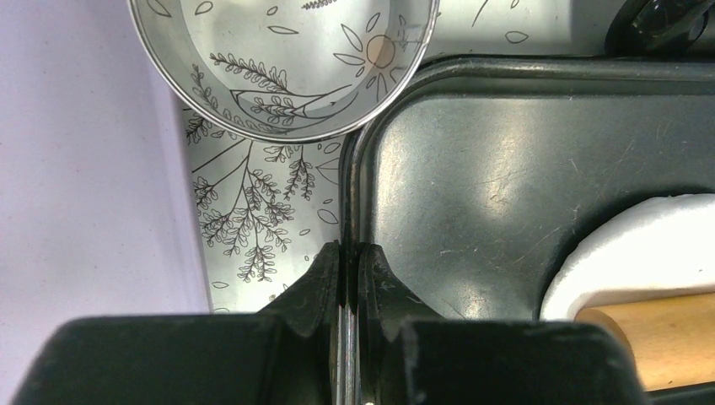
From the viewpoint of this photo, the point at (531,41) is 13.2 cm away.
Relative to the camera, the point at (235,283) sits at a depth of 15.2 cm.
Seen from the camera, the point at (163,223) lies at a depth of 13.3 cm.
